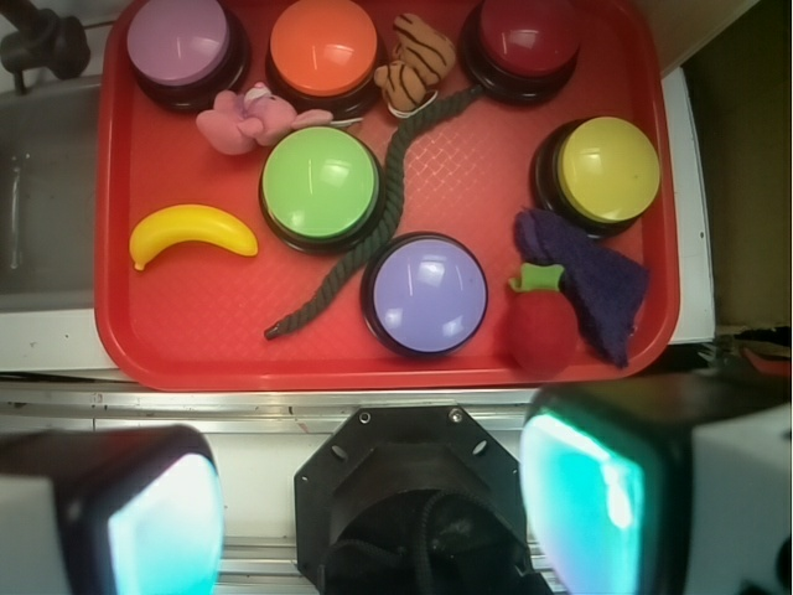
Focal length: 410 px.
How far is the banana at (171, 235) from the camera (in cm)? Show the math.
Real size: about 8.2 cm
Opposite edges: (129, 241), (248, 226)
Apparent size = sqrt((248 - 129)^2 + (241 - 226)^2) = 120 px
Distance from the camera = focal length * real size / apparent size = 410 * 8.2 / 120 = 28.0 cm
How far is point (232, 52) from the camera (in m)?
0.259
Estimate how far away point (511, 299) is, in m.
0.277
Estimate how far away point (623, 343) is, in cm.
26.7
